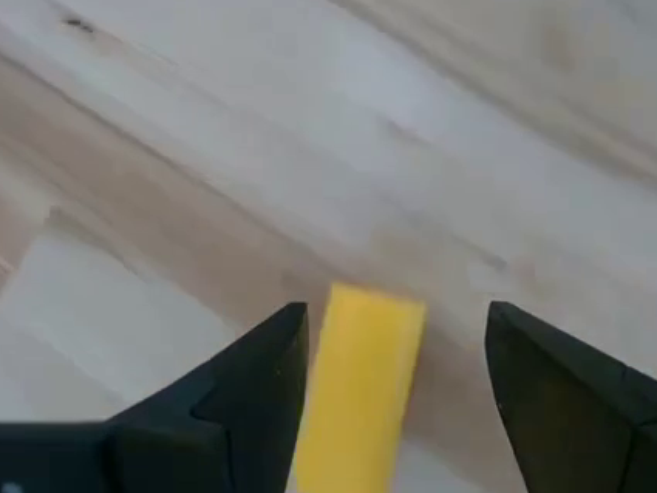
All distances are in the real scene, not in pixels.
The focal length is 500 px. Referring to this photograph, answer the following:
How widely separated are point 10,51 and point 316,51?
0.371 ft

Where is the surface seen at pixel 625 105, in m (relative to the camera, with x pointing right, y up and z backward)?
(0.097, 0.046, -0.159)

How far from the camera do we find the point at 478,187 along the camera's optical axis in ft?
0.544

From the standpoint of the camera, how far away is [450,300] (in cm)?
16.7

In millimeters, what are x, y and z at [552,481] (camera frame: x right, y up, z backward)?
(35, -37, -77)

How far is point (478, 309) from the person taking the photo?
0.166 metres

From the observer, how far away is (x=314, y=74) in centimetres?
17.3

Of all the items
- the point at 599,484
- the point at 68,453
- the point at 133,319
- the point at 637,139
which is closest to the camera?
the point at 68,453

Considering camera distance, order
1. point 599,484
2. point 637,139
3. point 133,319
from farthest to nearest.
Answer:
point 133,319
point 637,139
point 599,484

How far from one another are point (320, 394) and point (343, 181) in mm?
70

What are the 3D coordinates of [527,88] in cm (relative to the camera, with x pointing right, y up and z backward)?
(6.6, 5.2, -16.4)

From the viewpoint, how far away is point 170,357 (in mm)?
180

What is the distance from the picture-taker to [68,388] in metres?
0.185

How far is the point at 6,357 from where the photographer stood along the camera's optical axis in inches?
7.40

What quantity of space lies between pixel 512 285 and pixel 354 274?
52mm

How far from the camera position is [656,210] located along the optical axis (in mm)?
158

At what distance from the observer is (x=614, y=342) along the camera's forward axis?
0.525 feet

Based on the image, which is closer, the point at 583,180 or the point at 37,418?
the point at 583,180

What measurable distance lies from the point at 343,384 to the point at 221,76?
0.367 ft

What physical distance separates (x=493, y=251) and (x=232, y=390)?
12.0 cm

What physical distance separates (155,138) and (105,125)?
19 mm

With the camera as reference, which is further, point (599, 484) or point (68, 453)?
point (599, 484)

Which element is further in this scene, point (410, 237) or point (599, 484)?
point (410, 237)
